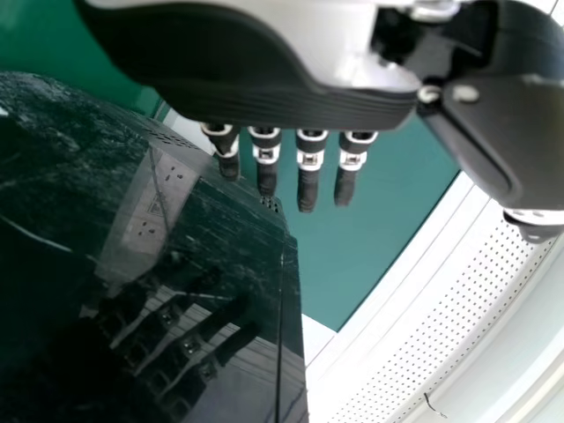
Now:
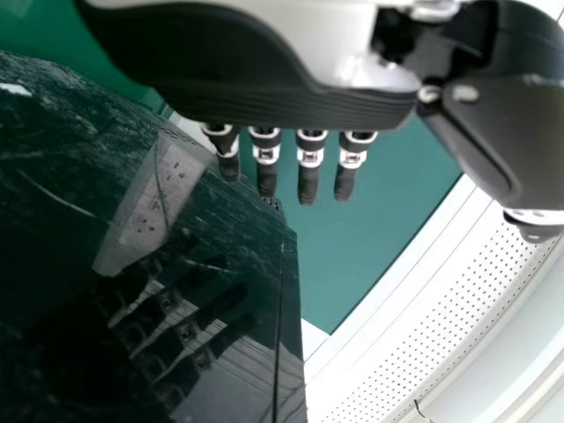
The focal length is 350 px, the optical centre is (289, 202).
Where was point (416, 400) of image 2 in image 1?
[426, 393]
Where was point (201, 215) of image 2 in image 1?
[192, 233]
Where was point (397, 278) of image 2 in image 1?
[402, 272]
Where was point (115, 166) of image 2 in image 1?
[97, 187]
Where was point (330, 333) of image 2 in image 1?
[336, 330]
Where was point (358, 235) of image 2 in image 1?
[361, 231]
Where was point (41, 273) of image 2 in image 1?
[13, 329]
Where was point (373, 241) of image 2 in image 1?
[376, 236]
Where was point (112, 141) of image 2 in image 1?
[95, 157]
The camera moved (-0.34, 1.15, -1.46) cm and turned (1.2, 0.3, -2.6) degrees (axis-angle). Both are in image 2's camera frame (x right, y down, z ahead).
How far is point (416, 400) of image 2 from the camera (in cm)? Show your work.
In image 1: (426, 393)
Lens distortion: too large to triangulate
Depth by eye ≈ 81.0 cm
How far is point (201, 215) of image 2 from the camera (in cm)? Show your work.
In image 1: (192, 233)
Lens distortion: small
Without the rotation = (192, 233) rotated by (-1.2, -0.3, 2.6) degrees = (188, 236)
Shift in y = 236 − 215 = 21 px
Pixels from centre = 236 − 202 = 34 px
Depth = (focal length × move down − pixels from centre × move ahead) / shift = (350 × 1.15 − 34 × (-1.46)) / 21 = (402.5 − (-49.64)) / 21 = 452.14 / 21 = 21.5 cm
